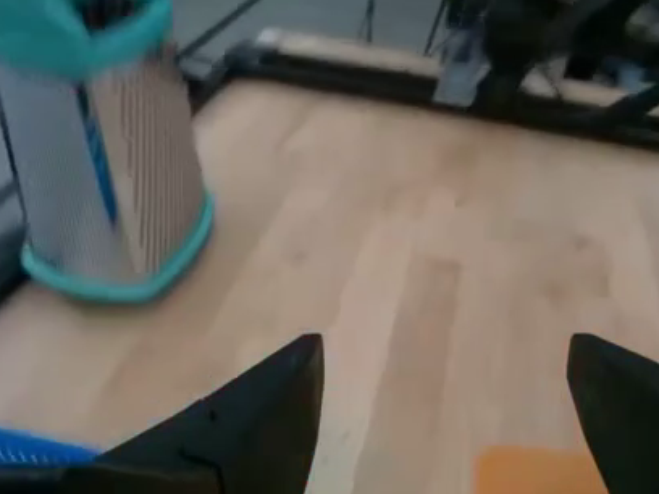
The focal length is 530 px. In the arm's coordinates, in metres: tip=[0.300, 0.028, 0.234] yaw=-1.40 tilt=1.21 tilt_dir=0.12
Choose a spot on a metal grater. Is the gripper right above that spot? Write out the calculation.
Metal grater: pixel (92, 142)
Where the gripper would land: below the image
Gap right in the image ~ -0.191 m
Gap up in the image ~ 0.223 m
Image right, in the arm's axes = (cos(yaw), sin(yaw)) = (cos(-1.40), sin(-1.40)) = (0.170, -0.985)
Image up, in the arm's axes = (-sin(yaw), cos(yaw)) = (0.985, 0.170)
Move = gap right * image right + gap up * image up = -0.191 * (0.170, -0.985) + 0.223 * (0.985, 0.170) = (0.187, 0.226) m
New position = tip + move = (0.300, 0.028) + (0.187, 0.226) = (0.487, 0.254) m
Distance to move = sqrt(0.187**2 + 0.226**2) = 0.293 m
Lined up (within 0.02 m)? 0.293 >= 0.02, so no
